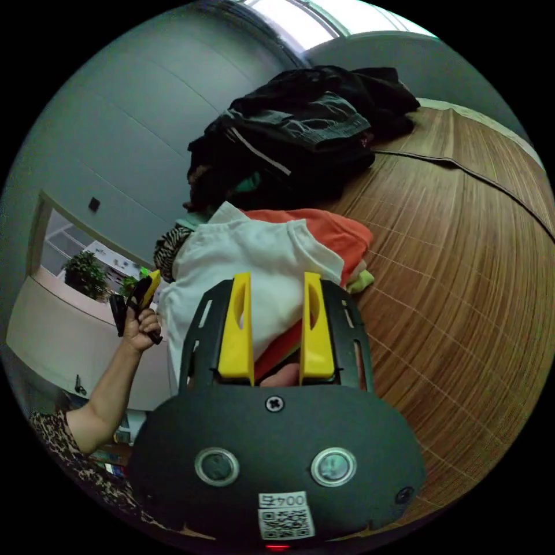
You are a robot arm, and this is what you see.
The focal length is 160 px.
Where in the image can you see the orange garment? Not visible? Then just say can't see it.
[330, 231]
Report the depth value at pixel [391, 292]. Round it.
0.20 metres.
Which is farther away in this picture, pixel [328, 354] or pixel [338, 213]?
Pixel [338, 213].
